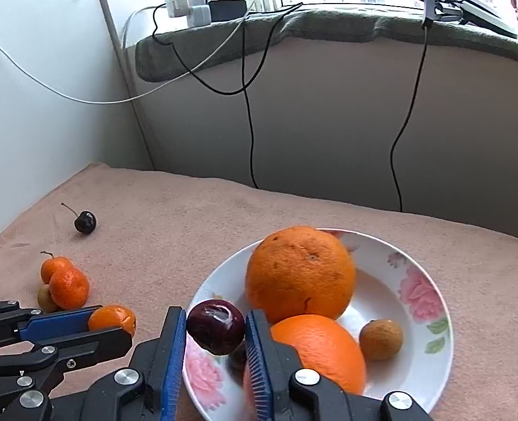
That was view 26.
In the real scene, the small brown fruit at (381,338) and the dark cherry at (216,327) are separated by 12 cm, point to point.
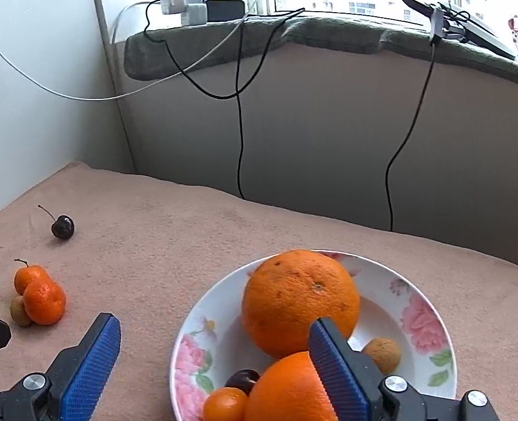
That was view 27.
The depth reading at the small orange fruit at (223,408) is 13 cm.
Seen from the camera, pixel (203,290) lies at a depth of 25 cm.
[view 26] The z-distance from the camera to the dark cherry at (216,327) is 11 cm.
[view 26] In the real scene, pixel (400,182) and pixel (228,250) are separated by 28 cm, point to point.
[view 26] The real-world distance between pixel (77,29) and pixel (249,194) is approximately 44 cm.
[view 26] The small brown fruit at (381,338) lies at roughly 17 cm from the camera.
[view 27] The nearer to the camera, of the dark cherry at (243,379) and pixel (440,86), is the dark cherry at (243,379).
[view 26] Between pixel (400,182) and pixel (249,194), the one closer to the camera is pixel (249,194).
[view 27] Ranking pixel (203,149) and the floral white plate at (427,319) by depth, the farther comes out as pixel (203,149).
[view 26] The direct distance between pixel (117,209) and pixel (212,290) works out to 23 cm.
